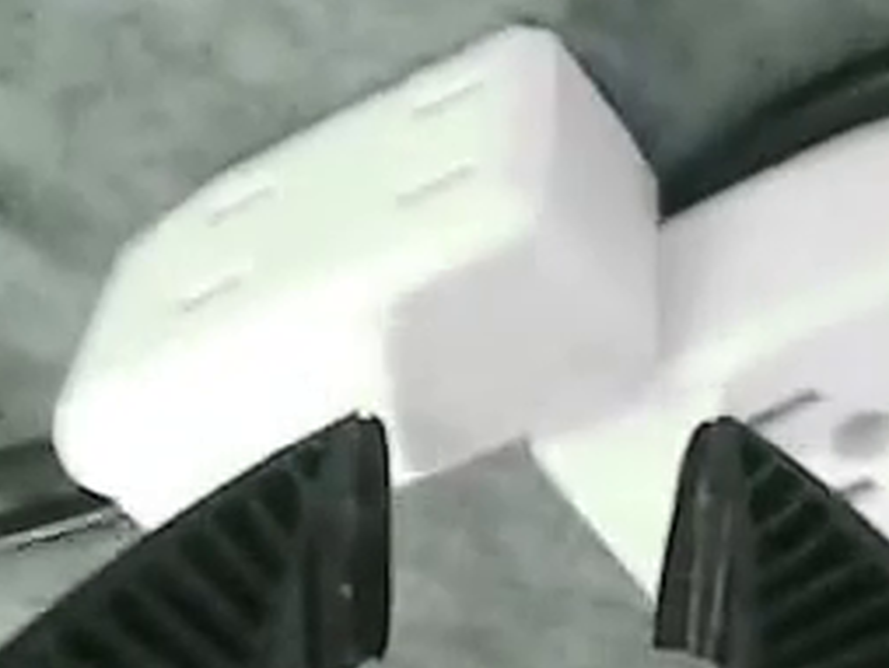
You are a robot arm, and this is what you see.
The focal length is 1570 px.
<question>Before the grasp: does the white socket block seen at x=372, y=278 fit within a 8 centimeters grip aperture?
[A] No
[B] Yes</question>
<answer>B</answer>
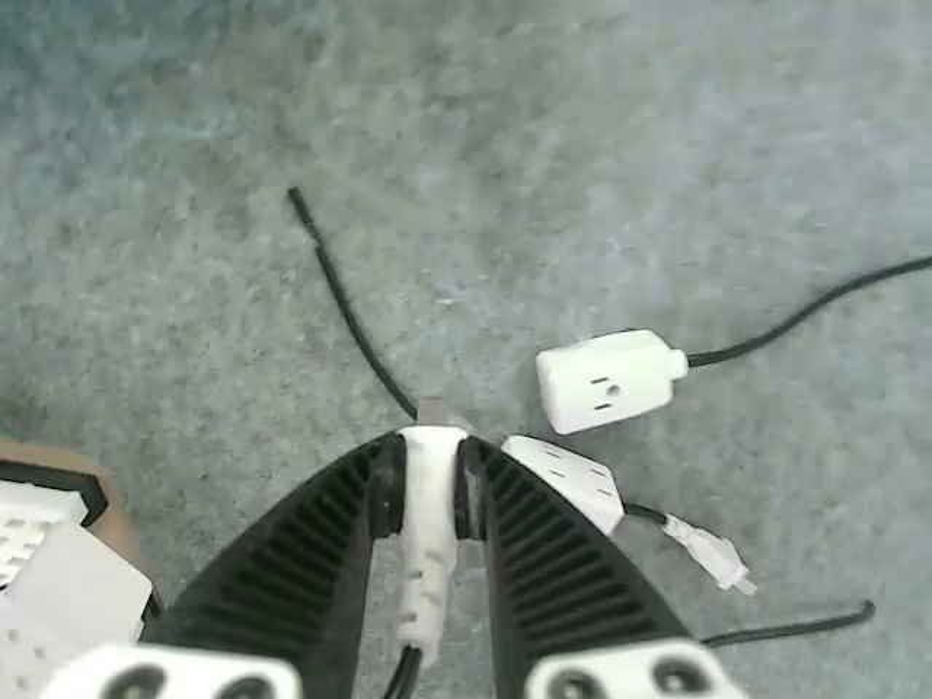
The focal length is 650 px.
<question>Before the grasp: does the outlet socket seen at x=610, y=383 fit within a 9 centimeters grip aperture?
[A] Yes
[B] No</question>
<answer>A</answer>
